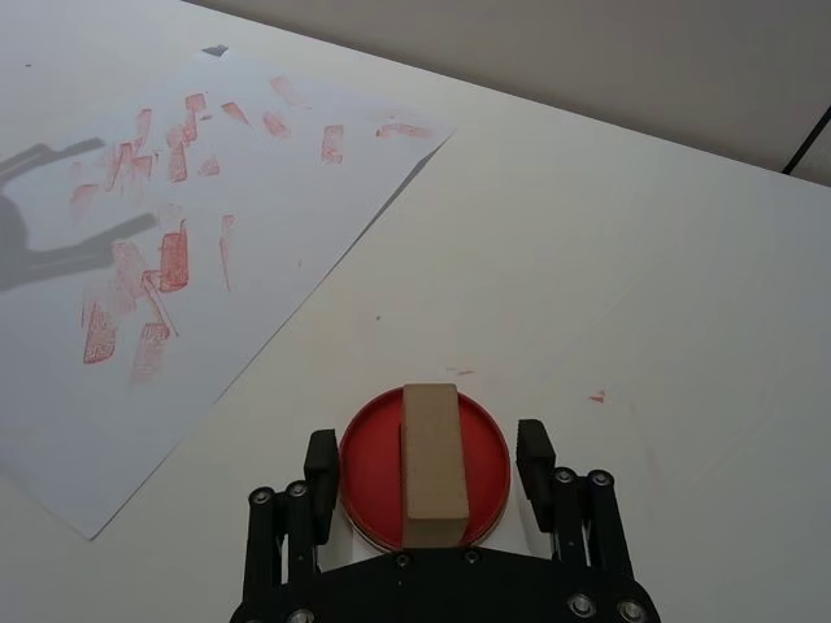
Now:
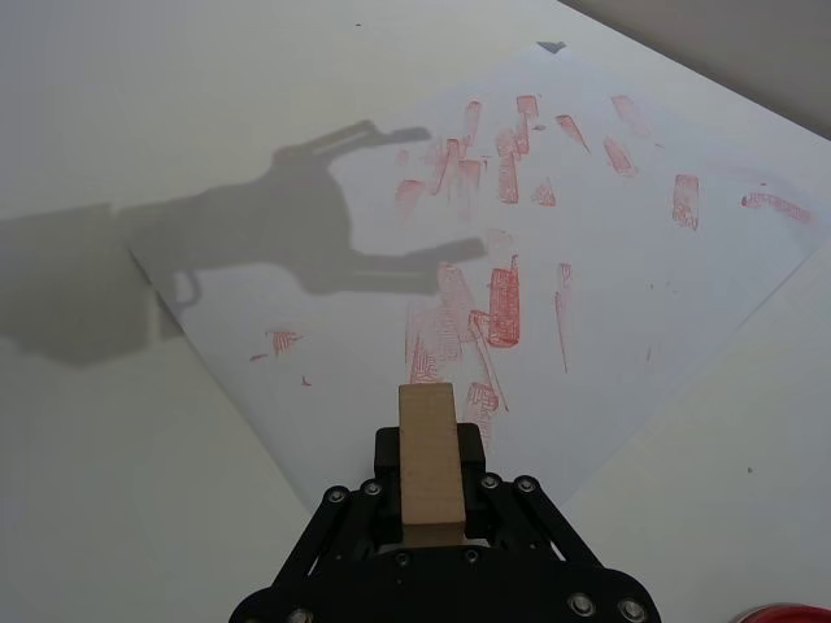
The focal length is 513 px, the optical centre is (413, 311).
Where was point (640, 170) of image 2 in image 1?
[294, 130]
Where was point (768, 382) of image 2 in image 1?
[396, 256]
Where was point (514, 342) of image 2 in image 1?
[184, 284]
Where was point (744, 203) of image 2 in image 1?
[378, 134]
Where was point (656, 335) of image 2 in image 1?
[306, 247]
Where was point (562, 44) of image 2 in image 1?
[224, 47]
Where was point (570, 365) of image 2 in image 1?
[233, 288]
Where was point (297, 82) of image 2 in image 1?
out of view
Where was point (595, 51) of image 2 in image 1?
[254, 47]
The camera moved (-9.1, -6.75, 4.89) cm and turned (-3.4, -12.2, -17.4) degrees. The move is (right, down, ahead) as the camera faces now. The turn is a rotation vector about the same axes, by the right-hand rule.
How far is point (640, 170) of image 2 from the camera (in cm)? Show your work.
Match in image 1: (294, 130)
Lens distortion: small
With the camera's turn undone = (294, 130) rotated by (3.4, 12.2, 17.4) degrees = (466, 87)
Parallax in x = 466 - 640 = -174 px
Pixels from centre = 466 - 413 = 53 px
Depth = (focal length · move right - pixels from centre · move ahead) / parallax = (513 · (-9.1) - 53 · 4.89) / (-174) = (-4668.3 - 259.17) / (-174) = -4927.47 / (-174) = 28.3 cm
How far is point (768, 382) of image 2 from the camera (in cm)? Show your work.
Match in image 1: (396, 256)
Lens distortion: small
With the camera's turn undone = (396, 256) rotated by (3.4, 12.2, 17.4) degrees = (527, 238)
Parallax in x = 527 - 768 = -241 px
Pixels from centre = 527 - 413 = 114 px
Depth = (focal length · move right - pixels from centre · move ahead) / parallax = (513 · (-9.1) - 114 · 4.89) / (-241) = (-4668.3 - 557.46) / (-241) = -5225.76 / (-241) = 21.7 cm
